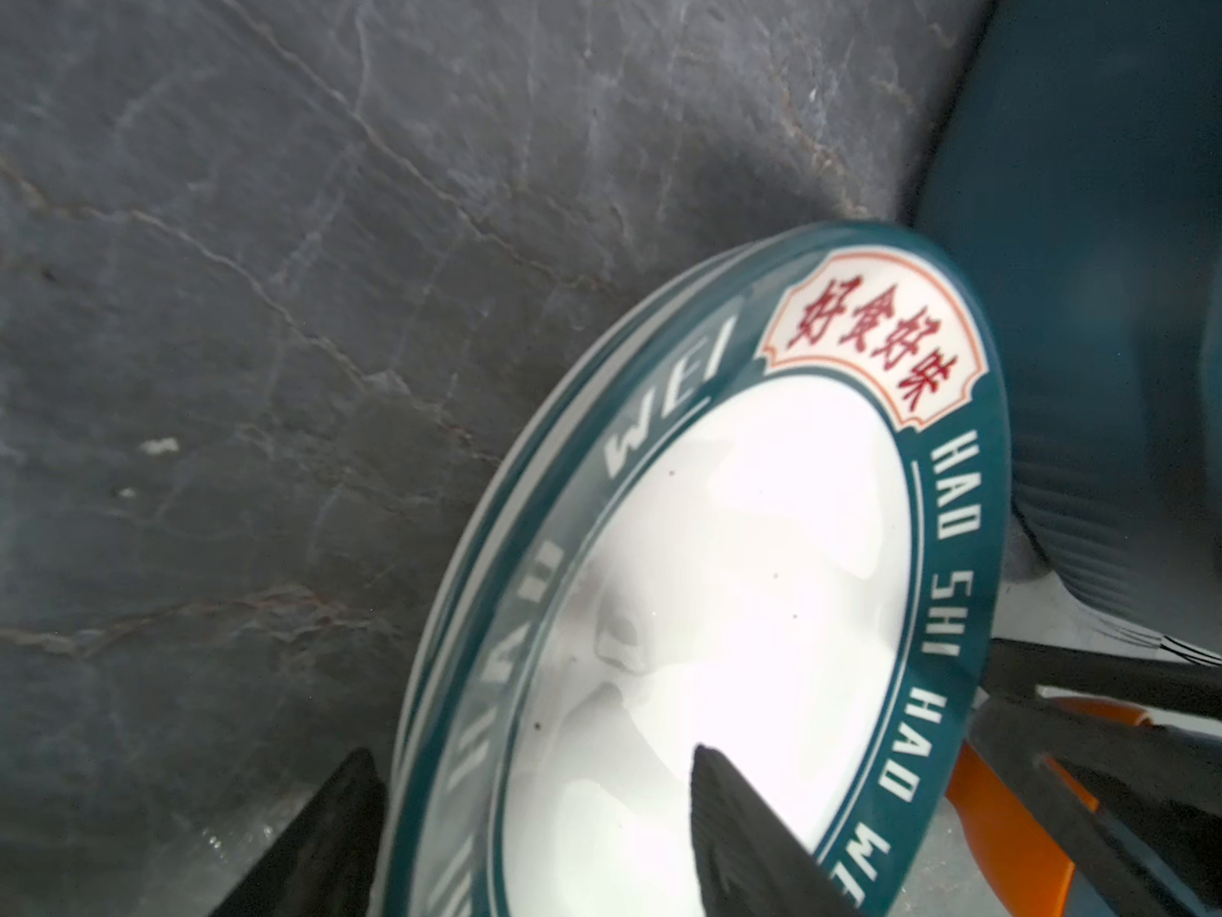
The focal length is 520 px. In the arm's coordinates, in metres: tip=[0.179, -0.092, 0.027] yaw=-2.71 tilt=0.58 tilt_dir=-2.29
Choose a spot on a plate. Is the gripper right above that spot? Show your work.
Plate: at (723, 575)
Spot straight below the gripper: (504, 736)
Offset right in the picture ≈ 0.060 m
Offset up in the picture ≈ 0.018 m
Picture right, in the arm's axes = (cos(yaw), sin(yaw)) = (cos(-2.71), sin(-2.71)) = (-0.908, -0.418)
Picture up, in the arm's axes = (-sin(yaw), cos(yaw)) = (0.418, -0.908)
Move = offset right · picture right + offset up · picture up = 0.060 · (-0.908, -0.418) + 0.018 · (0.418, -0.908) = (-0.047, -0.041) m
Target = tip + move = (0.179, -0.092) + (-0.047, -0.041) = (0.132, -0.133) m
Length of the move = √((-0.047)² + (-0.041)²) = 0.062 m
Lined up (within 0.02 m)? 0.062 ≥ 0.02, so no
